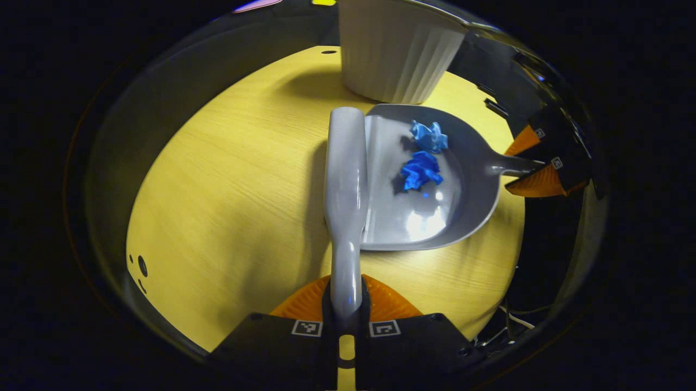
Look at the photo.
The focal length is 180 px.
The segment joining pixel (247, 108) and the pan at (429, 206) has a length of 36 cm.
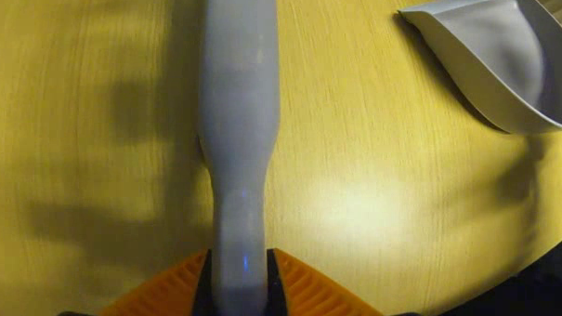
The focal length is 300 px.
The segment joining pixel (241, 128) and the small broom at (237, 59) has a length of 3 cm.
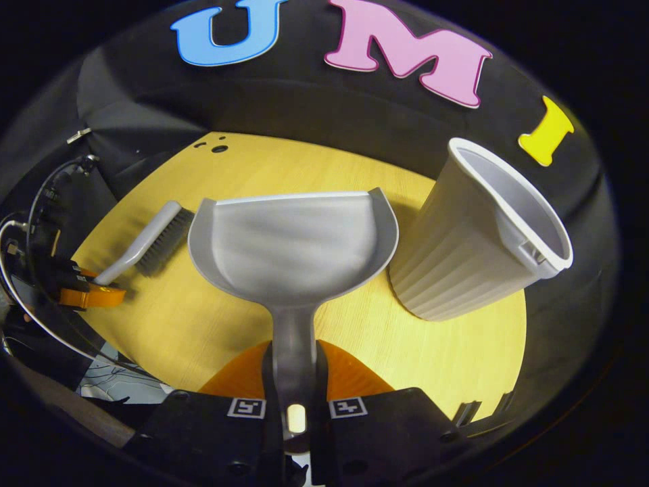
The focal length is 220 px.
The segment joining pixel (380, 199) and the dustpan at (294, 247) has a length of 9 cm.
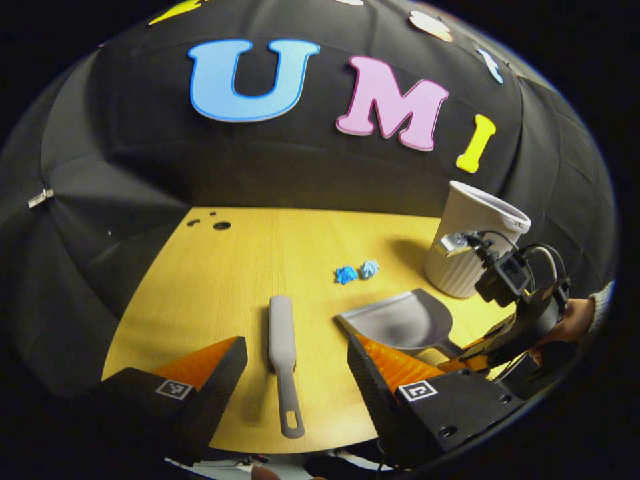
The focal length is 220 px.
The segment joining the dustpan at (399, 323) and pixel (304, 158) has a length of 48 cm.
